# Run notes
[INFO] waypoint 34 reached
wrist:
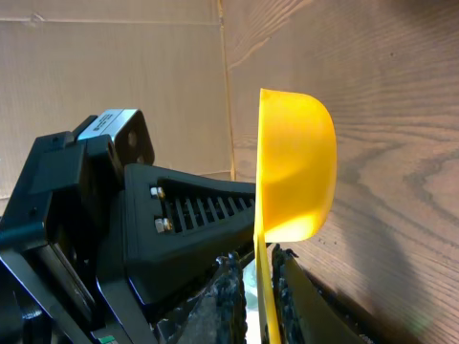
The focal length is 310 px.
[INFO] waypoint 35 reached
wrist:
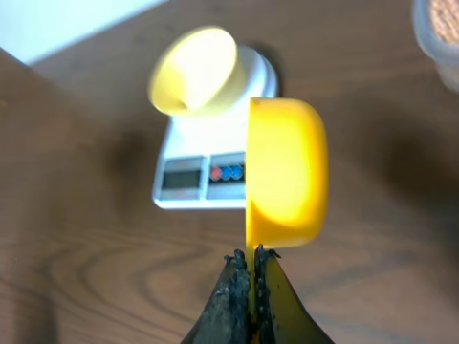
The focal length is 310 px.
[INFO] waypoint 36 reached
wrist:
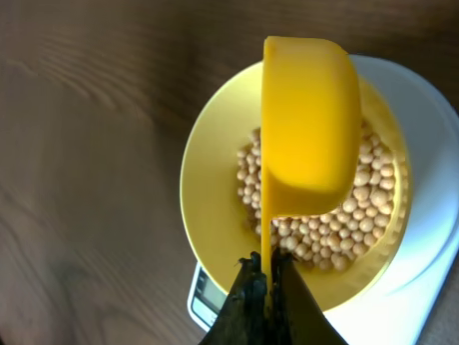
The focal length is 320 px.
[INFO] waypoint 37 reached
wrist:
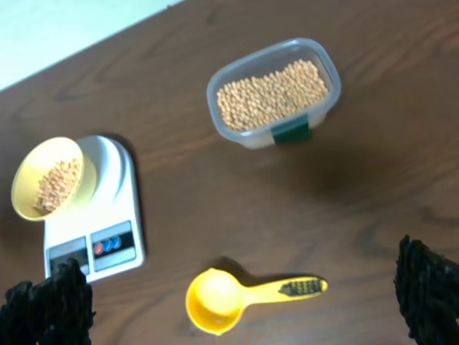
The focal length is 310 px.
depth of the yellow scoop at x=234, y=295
35.1 cm
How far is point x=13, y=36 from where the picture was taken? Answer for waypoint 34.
68.4 cm
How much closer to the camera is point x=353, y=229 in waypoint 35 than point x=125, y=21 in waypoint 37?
35.1 cm
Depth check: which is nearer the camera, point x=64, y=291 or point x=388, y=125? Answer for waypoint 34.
point x=64, y=291
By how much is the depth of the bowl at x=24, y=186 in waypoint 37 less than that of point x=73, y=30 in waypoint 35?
35.5 cm
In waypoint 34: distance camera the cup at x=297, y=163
10.3 cm
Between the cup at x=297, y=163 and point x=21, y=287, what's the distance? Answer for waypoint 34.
10.3 cm
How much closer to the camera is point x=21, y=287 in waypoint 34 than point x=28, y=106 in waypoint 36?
41.8 cm
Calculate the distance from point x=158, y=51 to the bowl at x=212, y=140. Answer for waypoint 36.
19.9 cm
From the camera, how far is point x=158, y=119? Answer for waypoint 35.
49.5 cm
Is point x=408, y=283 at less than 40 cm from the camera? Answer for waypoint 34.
yep
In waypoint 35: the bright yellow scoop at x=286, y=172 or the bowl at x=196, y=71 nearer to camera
the bright yellow scoop
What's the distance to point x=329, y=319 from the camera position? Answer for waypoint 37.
33.2 cm
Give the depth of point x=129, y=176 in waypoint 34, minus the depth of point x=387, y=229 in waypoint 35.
-12.2 cm
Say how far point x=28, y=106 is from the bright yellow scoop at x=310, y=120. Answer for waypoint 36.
55.5 cm
